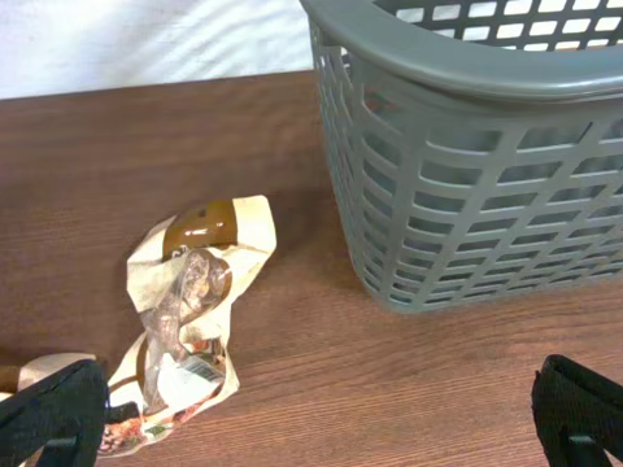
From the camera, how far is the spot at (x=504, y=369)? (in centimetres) Approximately 33.9 centimetres.
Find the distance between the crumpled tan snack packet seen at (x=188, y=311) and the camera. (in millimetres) Roughly 328 millimetres from the viewpoint.
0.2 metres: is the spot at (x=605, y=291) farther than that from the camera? Yes.
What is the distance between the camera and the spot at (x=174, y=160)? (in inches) Its depth is about 19.0 inches.
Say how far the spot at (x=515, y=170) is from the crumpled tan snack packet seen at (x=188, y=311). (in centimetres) 24.9 centimetres
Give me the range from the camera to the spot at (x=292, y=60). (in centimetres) Somewhere near 56.0 centimetres.
